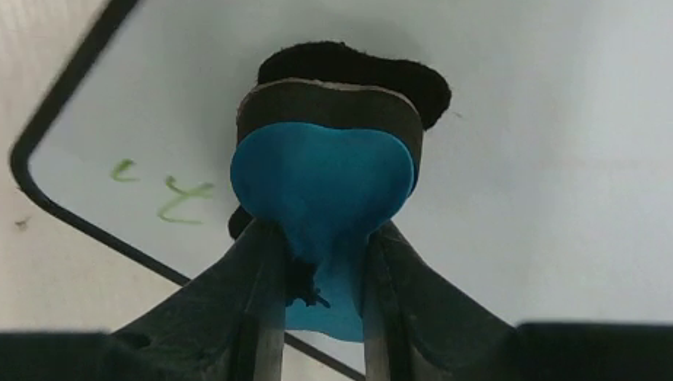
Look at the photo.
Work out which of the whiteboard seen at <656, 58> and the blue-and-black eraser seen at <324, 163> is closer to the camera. the blue-and-black eraser
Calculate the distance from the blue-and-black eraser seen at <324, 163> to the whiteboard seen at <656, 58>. around 176mm
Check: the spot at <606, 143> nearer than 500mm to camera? yes
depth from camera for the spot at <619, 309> around 267mm
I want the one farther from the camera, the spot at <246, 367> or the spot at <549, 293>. the spot at <549, 293>
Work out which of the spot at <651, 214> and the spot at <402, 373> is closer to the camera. the spot at <402, 373>
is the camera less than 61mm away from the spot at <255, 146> no
